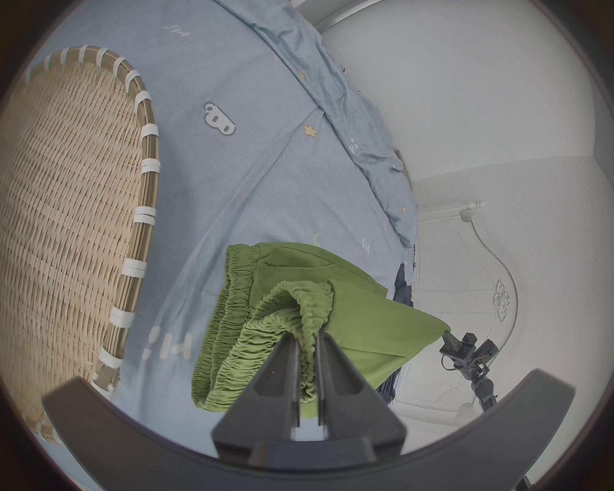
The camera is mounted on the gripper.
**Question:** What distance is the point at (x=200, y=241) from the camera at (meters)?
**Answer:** 0.141 meters from the camera.

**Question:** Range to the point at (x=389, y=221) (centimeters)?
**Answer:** Close to 62.9 centimeters.

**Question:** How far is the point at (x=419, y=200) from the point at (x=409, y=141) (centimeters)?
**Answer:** Approximately 53.4 centimeters.

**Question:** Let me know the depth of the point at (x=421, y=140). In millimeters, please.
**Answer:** Close to 1096 millimeters.

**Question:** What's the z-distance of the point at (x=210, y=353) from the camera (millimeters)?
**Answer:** Looks like 126 millimeters.

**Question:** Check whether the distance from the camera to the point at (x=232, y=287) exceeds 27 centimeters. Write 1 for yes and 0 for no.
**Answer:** 0

